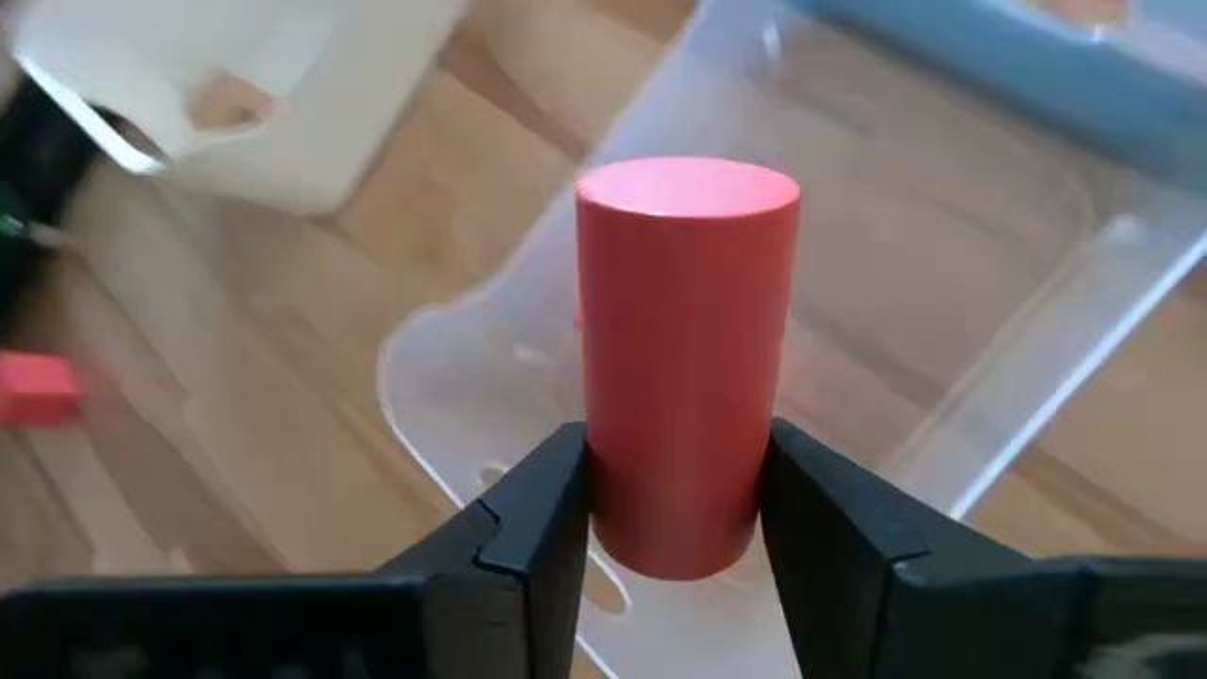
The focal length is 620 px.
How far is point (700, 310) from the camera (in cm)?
7.6
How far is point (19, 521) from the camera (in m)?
0.35
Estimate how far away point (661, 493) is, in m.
0.09
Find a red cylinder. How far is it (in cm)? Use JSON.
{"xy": [685, 217], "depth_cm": 7.1}
